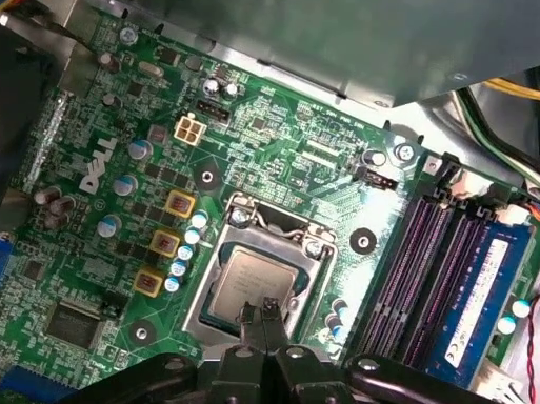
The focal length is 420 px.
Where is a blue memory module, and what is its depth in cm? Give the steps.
Pixel: (460, 348)
Opposite edges: (457, 291), (501, 309)
Span in pixels = √((501 − 457)² + (309 − 291)²) = 48 px
Actual span ≈ 2.0 cm
Distance = focal length × actual span ÷ span in pixels = 420 × 2.0 ÷ 48 = 17.5 cm
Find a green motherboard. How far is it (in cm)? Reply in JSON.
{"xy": [175, 141], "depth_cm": 18.5}
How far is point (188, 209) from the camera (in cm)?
17.7
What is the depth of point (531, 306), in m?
0.19
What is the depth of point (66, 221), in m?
0.18
